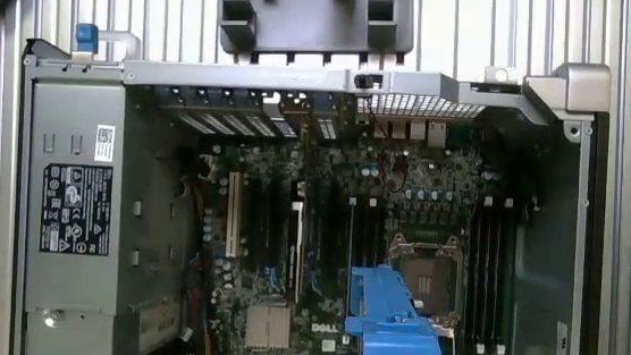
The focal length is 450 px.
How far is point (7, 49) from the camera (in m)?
0.48
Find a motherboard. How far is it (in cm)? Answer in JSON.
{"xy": [300, 212], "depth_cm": 39.0}
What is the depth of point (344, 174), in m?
0.46
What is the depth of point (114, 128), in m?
0.31
